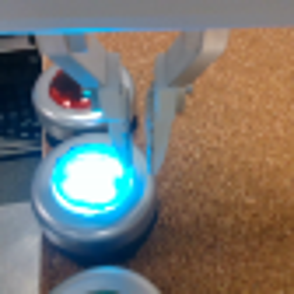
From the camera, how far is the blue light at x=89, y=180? It's about 0.193 m away.
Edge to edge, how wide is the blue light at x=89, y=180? Roughly 0.040 m.
